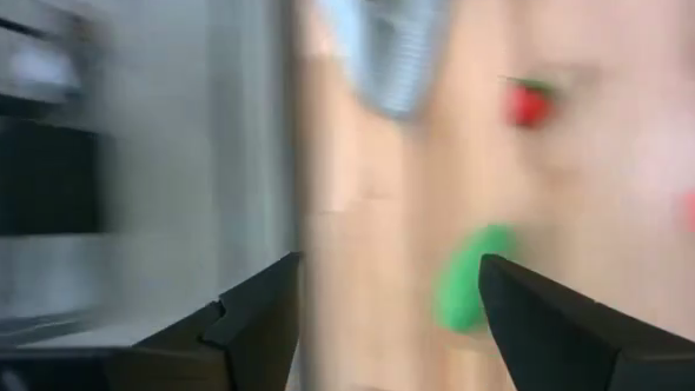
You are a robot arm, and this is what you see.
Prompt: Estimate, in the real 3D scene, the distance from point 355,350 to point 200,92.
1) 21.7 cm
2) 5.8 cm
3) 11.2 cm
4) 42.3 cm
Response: 4

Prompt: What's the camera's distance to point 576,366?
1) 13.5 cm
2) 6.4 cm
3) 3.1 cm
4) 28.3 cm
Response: 2

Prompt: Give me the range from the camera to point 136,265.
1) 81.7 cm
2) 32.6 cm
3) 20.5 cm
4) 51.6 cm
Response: 4

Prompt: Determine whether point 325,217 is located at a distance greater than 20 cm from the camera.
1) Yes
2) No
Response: 1

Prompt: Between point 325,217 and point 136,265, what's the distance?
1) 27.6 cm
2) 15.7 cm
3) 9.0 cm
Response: 1

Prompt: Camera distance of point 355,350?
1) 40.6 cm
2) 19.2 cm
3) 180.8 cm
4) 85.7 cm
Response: 1

